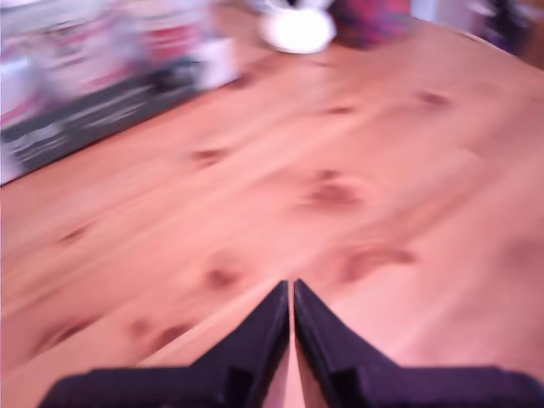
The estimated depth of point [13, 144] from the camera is 34.9cm.
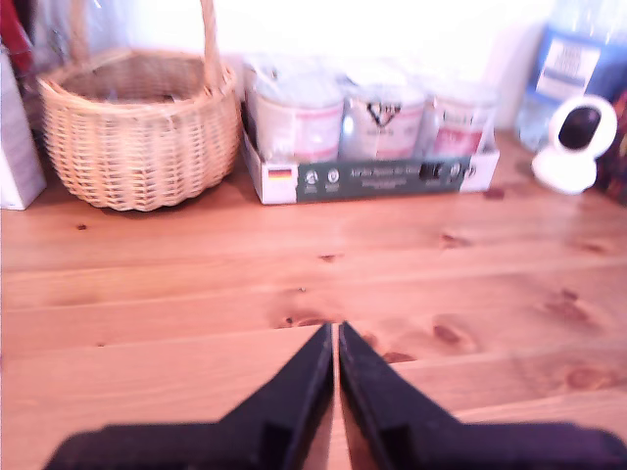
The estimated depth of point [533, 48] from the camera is 70.1cm.
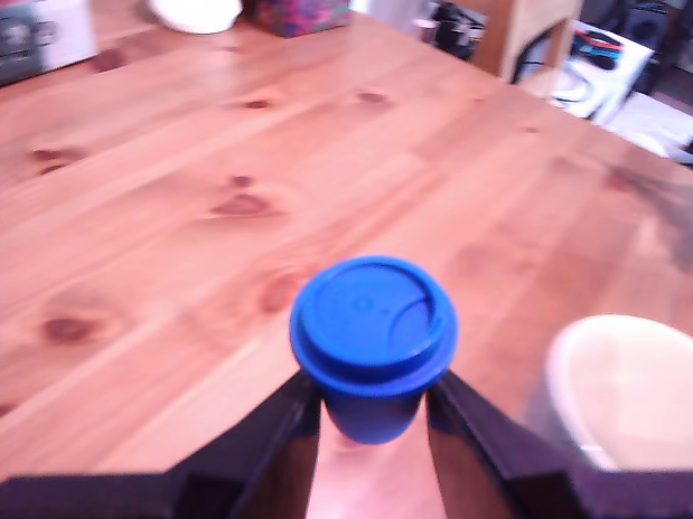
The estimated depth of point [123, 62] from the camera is 43.0cm.
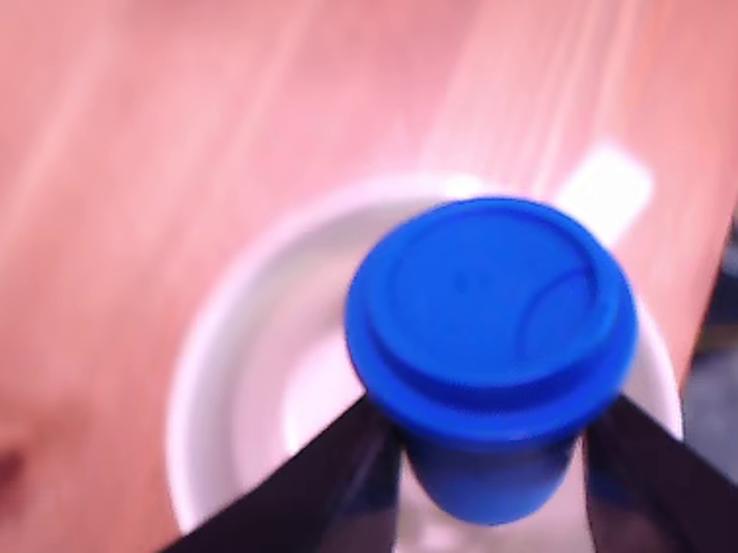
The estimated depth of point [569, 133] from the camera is 23.9cm.
